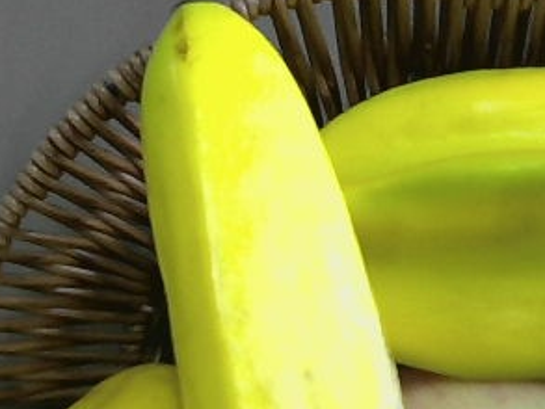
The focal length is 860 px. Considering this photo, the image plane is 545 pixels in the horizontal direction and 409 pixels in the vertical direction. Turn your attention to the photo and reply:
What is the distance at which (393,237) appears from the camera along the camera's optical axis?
182mm

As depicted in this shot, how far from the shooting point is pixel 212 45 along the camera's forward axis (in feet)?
0.576

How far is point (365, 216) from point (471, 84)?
0.045 meters

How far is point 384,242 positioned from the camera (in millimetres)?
183

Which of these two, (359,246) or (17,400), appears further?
(17,400)

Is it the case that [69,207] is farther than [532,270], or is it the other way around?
[69,207]

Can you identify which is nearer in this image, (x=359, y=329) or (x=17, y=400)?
(x=359, y=329)

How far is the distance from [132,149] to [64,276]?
0.039 metres

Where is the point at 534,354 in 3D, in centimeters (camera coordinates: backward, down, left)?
(-18.3, 3.1, -5.3)

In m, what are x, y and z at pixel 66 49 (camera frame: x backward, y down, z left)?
(-0.256, -0.047, 0.063)

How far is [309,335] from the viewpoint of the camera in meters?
0.153

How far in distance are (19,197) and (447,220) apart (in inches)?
4.09

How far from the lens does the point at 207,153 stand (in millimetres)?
163

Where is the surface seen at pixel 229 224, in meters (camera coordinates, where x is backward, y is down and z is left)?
(-0.158, 0.004, 0.008)

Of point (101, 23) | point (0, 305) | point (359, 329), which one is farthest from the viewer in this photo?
point (101, 23)

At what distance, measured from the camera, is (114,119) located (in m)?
0.219

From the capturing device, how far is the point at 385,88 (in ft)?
0.748

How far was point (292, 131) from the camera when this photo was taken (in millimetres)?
169

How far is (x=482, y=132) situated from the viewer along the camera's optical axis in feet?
0.629

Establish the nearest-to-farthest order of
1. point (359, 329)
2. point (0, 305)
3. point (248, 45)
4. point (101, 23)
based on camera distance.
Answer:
point (359, 329)
point (248, 45)
point (0, 305)
point (101, 23)

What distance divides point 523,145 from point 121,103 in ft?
0.310

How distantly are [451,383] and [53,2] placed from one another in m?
0.160

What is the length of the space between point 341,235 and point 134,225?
0.087 meters
